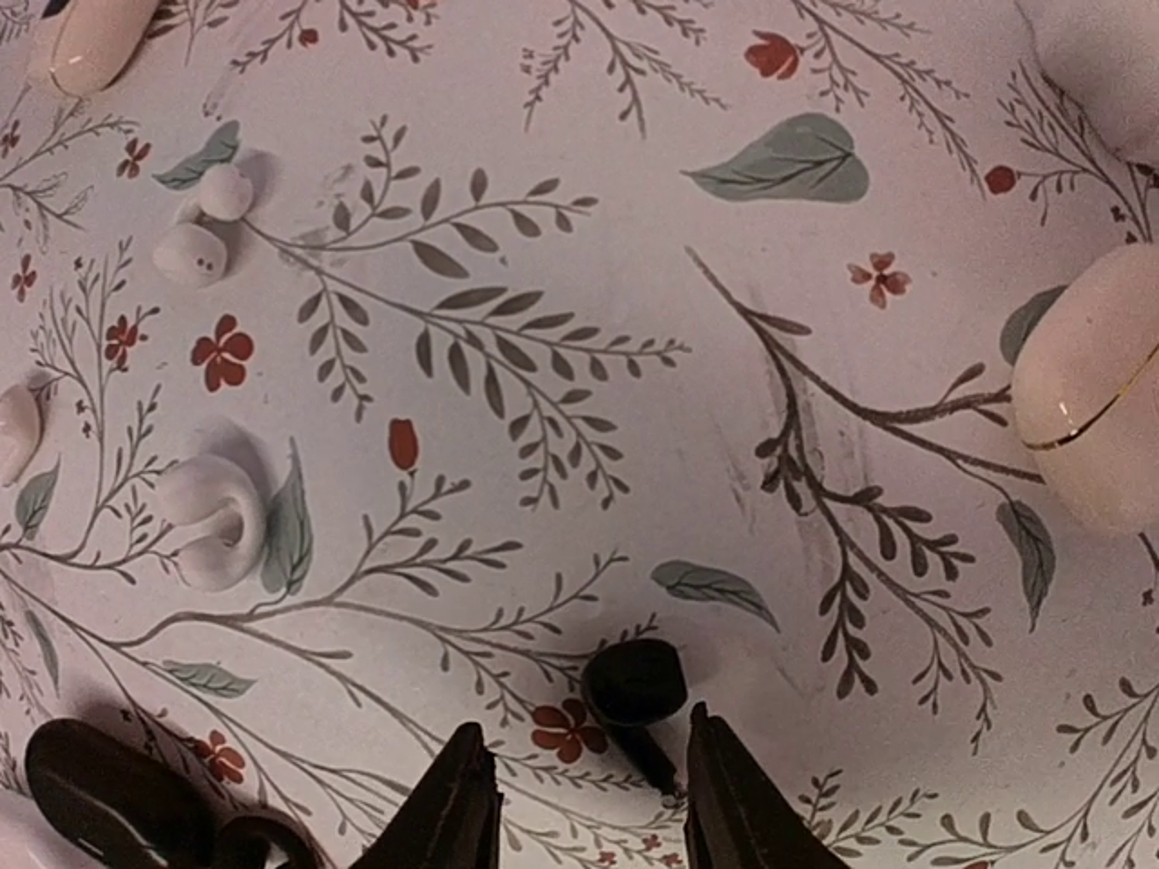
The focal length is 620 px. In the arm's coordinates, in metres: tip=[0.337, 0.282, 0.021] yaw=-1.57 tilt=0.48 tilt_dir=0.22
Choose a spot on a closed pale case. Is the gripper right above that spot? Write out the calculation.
Closed pale case: pixel (1091, 388)
Spot straight below the gripper: (597, 715)
Offset right in the picture: about 0.084 m
Offset up in the picture: about 0.057 m
Picture right, in the arm's axes = (cos(yaw), sin(yaw)) = (cos(-1.57), sin(-1.57)) = (0.001, -1.000)
Picture up, in the arm's axes = (-sin(yaw), cos(yaw)) = (1.000, 0.001)
Move = offset right * picture right + offset up * picture up = 0.084 * (0.001, -1.000) + 0.057 * (1.000, 0.001) = (0.057, -0.084) m
Goal = tip + move = (0.337, 0.282) + (0.057, -0.084) = (0.394, 0.198) m
Length of the move = sqrt(0.057^2 + (-0.084)^2) = 0.102 m
Lined up (within 0.02 m)? 0.102 >= 0.02, so no
